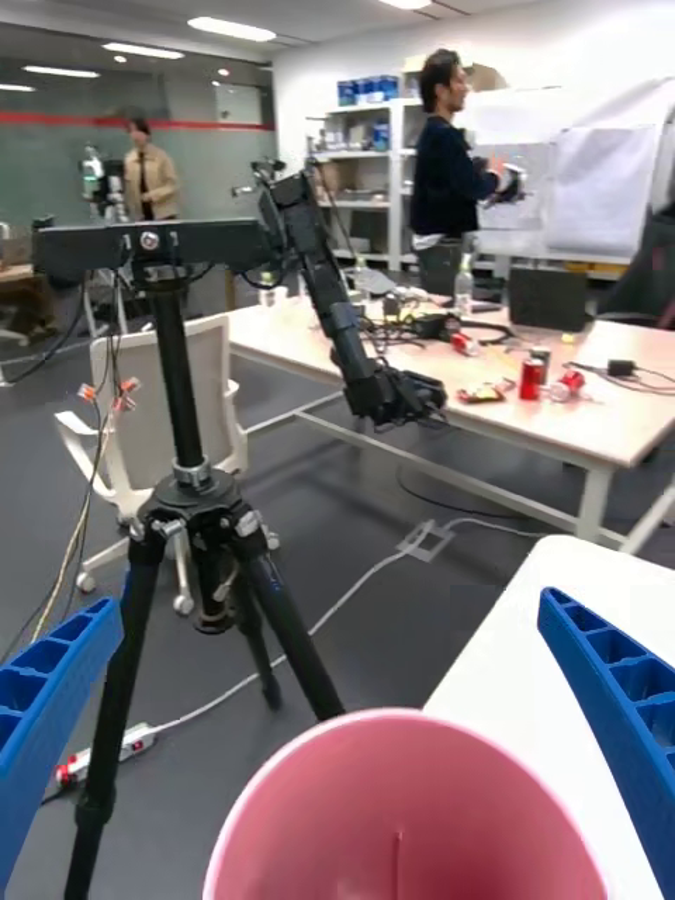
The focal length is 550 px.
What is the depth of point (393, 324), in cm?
210.8
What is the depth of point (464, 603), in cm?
184.6
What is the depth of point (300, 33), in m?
6.10
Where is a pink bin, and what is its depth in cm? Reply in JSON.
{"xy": [380, 805], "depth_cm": 30.6}
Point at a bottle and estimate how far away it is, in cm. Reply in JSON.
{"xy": [464, 283], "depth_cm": 217.2}
